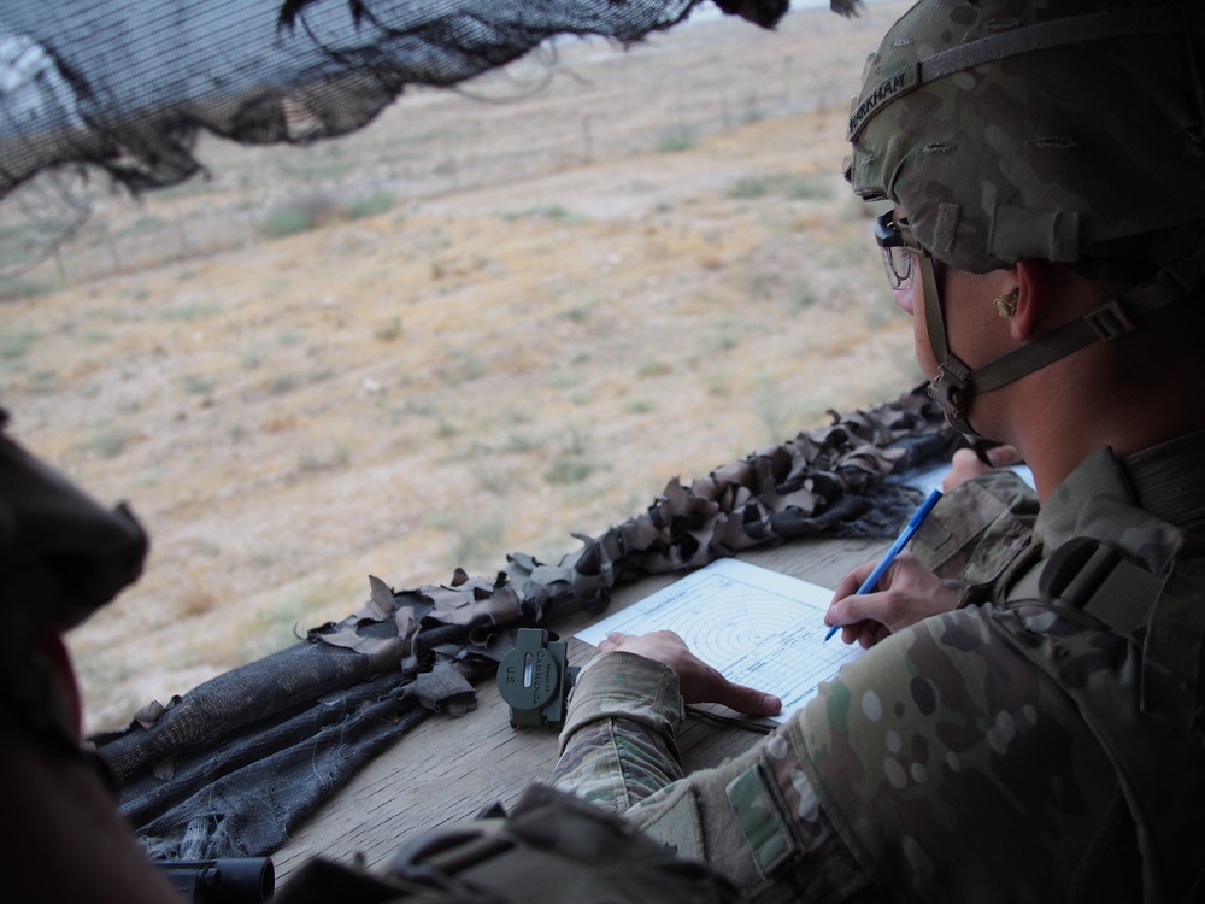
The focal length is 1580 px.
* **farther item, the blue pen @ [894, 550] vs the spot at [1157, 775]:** the blue pen @ [894, 550]
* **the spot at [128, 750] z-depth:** 114.9 cm
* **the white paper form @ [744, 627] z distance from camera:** 130.3 cm
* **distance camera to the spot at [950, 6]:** 104.7 cm
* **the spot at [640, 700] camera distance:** 114.2 cm
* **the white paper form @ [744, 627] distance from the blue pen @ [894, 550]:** 13.9 cm
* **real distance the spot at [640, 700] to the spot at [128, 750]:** 37.5 cm
